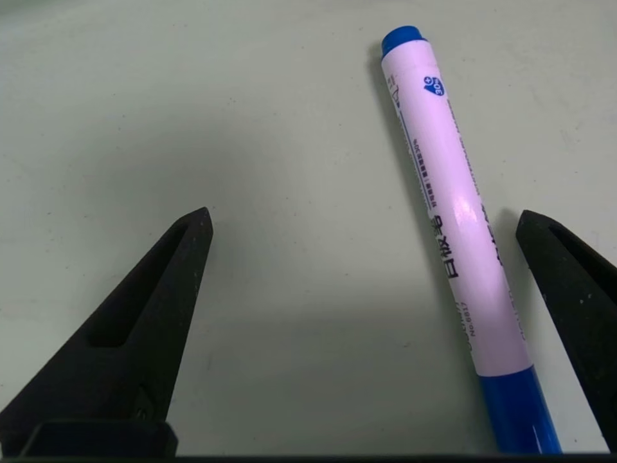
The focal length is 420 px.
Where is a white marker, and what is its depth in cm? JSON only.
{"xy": [454, 211], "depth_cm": 11.8}
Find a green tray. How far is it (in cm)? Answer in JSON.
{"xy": [113, 128], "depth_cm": 14.4}
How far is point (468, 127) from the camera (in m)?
0.137
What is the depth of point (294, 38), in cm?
14.6
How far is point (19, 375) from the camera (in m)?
0.132
